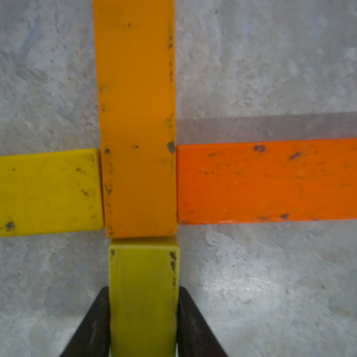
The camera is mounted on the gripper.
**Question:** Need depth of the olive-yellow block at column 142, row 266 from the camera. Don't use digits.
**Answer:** Seven centimetres.

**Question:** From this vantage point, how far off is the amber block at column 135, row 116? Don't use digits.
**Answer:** Seven centimetres.

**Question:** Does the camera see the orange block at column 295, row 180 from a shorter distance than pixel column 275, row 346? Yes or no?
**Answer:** Yes.

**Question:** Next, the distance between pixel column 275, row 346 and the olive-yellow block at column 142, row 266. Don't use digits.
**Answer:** Eight centimetres.

